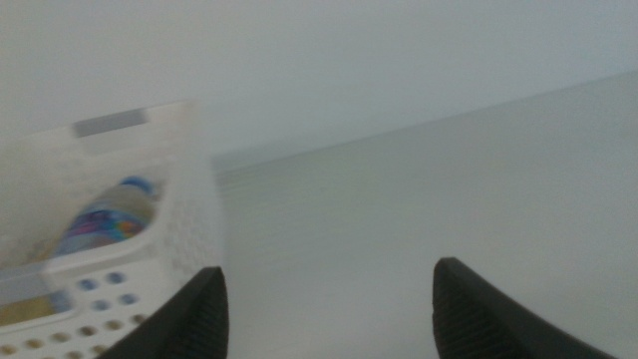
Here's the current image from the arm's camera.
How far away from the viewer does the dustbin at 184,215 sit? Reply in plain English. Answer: The depth of the dustbin at 184,215 is 32.2 centimeters.
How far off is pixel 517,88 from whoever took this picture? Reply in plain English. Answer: The distance from the camera to pixel 517,88 is 67.1 centimeters.
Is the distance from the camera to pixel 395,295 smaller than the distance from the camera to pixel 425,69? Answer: Yes.
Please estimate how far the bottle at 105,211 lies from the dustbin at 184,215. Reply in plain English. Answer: Going straight from the bottle at 105,211 to the dustbin at 184,215 covers 9.4 centimeters.
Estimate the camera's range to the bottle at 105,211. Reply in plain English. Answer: From where the picture was taken, the bottle at 105,211 is about 37.2 centimeters away.
